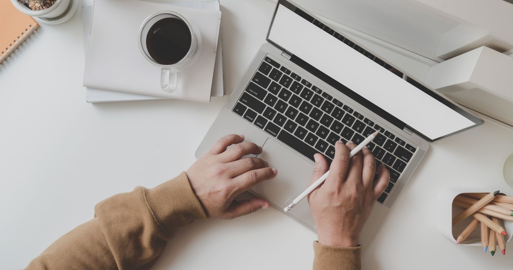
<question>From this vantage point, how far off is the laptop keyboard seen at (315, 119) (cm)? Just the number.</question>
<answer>52.2</answer>
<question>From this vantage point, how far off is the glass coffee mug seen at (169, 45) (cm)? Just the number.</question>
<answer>49.3</answer>
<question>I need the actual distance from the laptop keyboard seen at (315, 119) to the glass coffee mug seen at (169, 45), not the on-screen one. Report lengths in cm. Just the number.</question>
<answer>24.3</answer>
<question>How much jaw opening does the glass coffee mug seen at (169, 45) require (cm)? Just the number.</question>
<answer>8.7</answer>
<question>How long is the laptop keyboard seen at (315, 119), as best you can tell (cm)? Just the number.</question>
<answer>27.2</answer>
